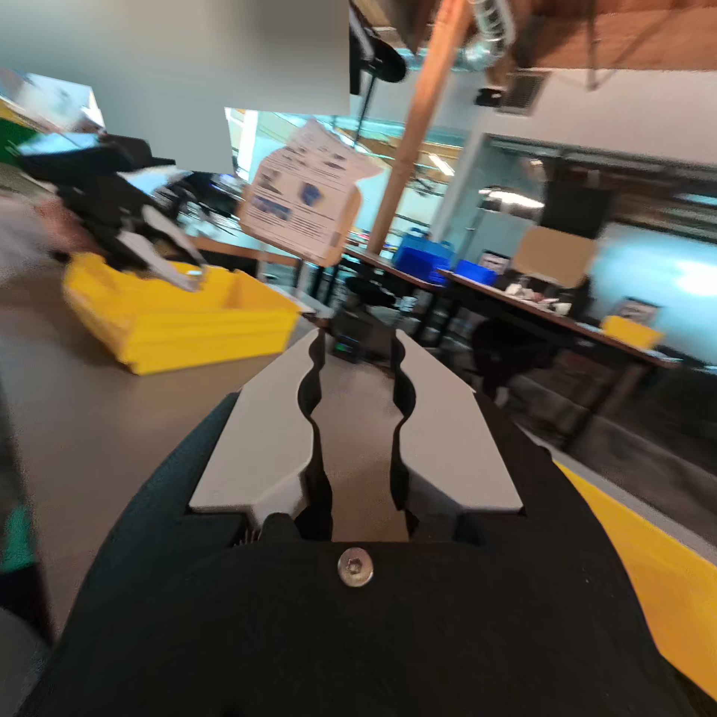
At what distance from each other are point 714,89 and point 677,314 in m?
1.876

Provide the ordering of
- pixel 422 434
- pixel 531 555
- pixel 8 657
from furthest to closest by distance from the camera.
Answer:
1. pixel 8 657
2. pixel 422 434
3. pixel 531 555

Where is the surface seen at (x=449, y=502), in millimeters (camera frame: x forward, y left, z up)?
(64, -19, -31)

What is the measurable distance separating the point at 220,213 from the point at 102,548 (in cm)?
158.8

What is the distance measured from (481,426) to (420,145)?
139.34 inches

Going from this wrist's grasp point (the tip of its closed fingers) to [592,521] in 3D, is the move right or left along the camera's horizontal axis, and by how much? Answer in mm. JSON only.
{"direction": "right", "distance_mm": 47}

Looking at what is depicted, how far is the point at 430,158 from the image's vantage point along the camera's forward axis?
426.6cm

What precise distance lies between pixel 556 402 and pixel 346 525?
3640 mm

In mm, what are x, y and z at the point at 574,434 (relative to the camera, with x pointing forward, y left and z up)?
(1824, -1310, -461)

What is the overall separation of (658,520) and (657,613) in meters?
0.310

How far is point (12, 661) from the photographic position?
175 mm

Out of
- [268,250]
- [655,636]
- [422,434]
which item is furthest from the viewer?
[268,250]

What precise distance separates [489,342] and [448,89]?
3766 mm

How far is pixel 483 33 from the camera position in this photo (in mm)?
2449

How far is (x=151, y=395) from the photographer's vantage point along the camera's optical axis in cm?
39.0

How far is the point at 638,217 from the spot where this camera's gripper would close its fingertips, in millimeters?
4266

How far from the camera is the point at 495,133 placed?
3.566 meters

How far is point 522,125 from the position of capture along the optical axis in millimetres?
3399

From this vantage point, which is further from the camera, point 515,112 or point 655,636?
point 515,112

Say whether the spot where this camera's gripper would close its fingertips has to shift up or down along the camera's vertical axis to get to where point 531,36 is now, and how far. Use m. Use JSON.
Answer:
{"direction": "up", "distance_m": 3.426}

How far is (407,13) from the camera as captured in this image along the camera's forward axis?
2451 millimetres

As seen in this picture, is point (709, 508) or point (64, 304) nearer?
point (64, 304)

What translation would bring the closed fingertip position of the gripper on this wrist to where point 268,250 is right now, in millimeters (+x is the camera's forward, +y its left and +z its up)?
(869, 305, 355)

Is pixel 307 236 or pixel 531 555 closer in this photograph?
pixel 531 555

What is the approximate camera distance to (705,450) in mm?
2892

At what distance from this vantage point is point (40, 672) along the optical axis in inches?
6.84

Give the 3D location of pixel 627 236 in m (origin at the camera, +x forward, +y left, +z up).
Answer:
(3.043, -2.718, 1.237)
